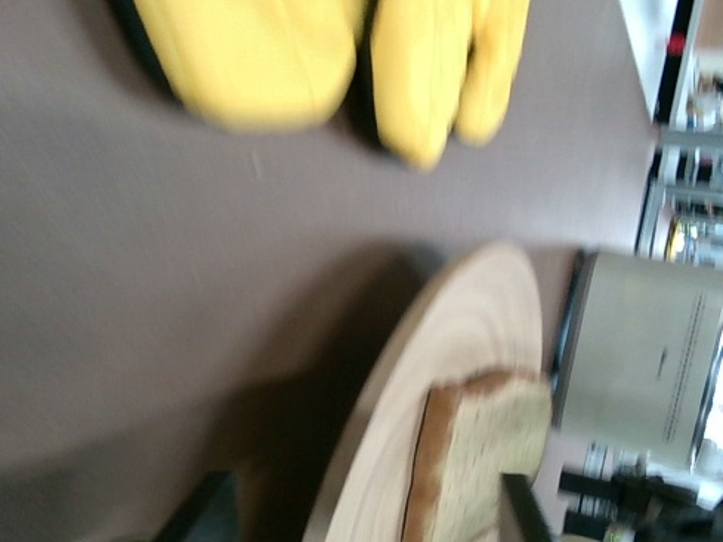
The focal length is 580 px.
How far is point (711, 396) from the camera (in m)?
0.653
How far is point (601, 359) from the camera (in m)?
0.696
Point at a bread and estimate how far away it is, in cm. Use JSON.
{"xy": [472, 462], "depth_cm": 27.9}
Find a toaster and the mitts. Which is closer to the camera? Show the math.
Toaster: pixel (649, 361), depth ≈ 67.4 cm
Mitts: pixel (326, 28), depth ≈ 17.1 cm
Comparison: 17.1 < 67.4
Closer: mitts
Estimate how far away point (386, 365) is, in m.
0.208
